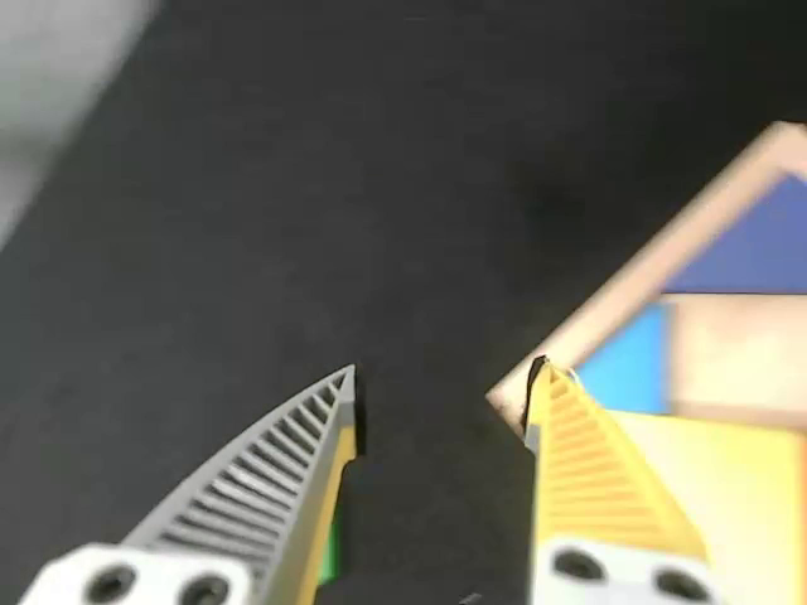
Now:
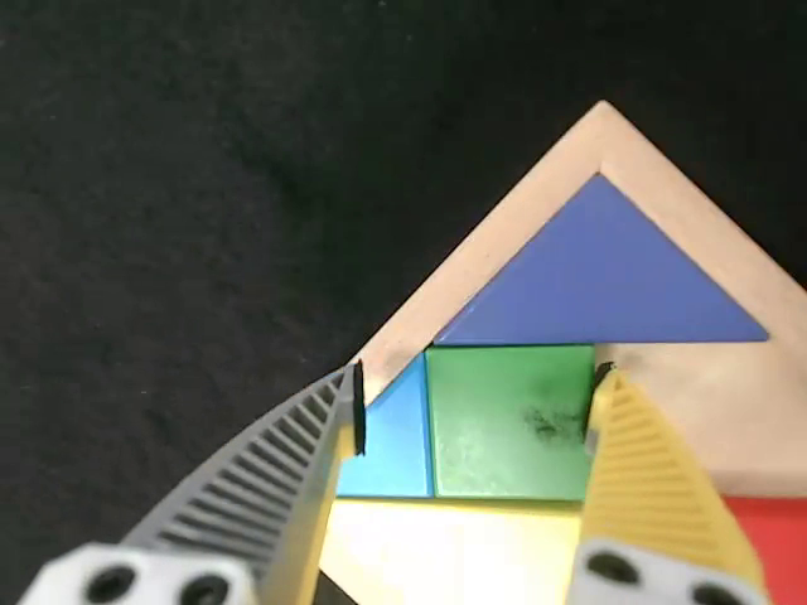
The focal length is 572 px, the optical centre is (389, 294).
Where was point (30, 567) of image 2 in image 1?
hidden
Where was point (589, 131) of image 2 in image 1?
[779, 150]
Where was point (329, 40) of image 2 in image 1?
[597, 106]
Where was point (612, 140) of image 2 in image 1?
[796, 155]
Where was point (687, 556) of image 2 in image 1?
on the gripper
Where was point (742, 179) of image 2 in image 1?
out of view
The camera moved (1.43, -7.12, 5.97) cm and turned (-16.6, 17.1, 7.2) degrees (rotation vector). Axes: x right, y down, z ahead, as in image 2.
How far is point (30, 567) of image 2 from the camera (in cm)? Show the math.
Same point in image 1: hidden, so can't triangulate
Depth by eye ≈ 16.7 cm
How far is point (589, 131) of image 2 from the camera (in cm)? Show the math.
Same point in image 1: (779, 150)
Lens distortion: small
Without the rotation = (779, 150) rotated by (16.6, -17.1, -7.2) degrees = (567, -49)
Parallax in y = -49 - 131 = -180 px
Pixels from centre = -49 - 294 = -343 px
Depth = (focal length * move down - pixels from centre * move ahead) / parallax = (572 * (-7.12) - (-343) * 5.97) / (-180) = (-4072.64 - (-2047.71)) / (-180) = -2024.93 / (-180) = 11.2 cm
